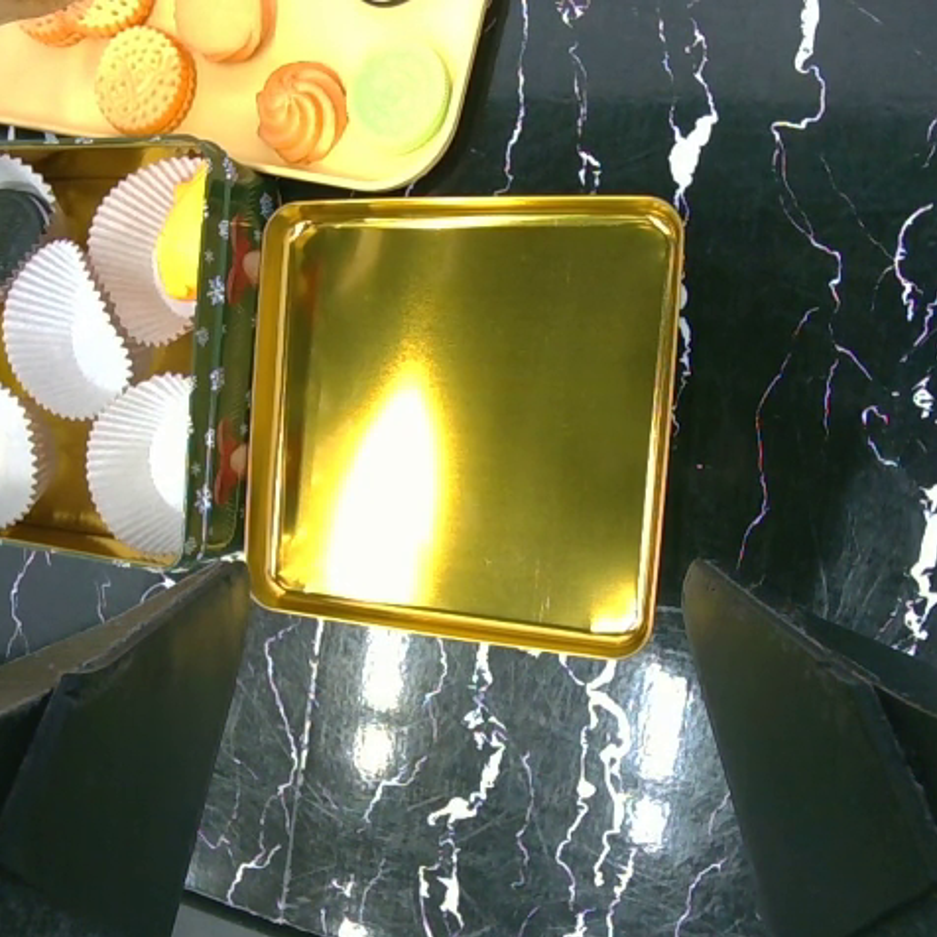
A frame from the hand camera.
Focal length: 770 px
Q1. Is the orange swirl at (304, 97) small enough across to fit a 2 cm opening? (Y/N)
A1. N

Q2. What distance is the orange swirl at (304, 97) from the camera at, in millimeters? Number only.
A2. 316

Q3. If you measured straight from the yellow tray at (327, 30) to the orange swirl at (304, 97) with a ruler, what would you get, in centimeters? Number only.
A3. 3.5

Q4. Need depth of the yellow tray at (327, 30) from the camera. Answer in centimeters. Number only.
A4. 32.5

